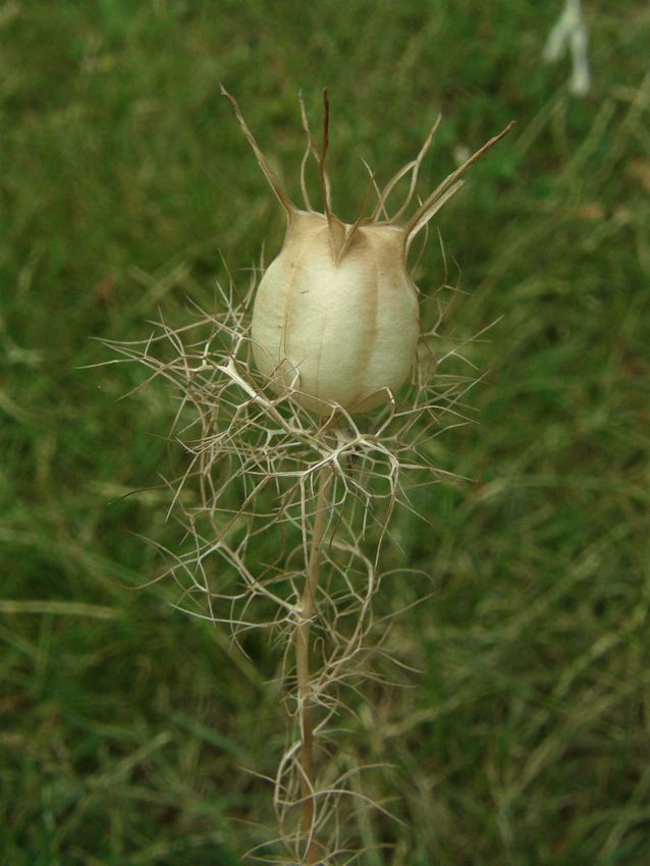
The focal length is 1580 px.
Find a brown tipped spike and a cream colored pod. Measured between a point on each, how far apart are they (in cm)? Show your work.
Brown tipped spike: pixel (261, 157), depth ≈ 20.9 cm
Cream colored pod: pixel (340, 292), depth ≈ 20.8 cm
Gap across the image ≈ 2.1 cm
Depth gap = 20.9 - 20.8 = 0.1 cm
Straight-line distance = sqrt(gap across the image^2 + depth gap^2) = sqrt(2.1^2 + 0.1^2) = 2.1 cm
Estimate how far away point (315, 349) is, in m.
0.21
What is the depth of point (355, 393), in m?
0.21
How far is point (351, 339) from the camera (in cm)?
20.9
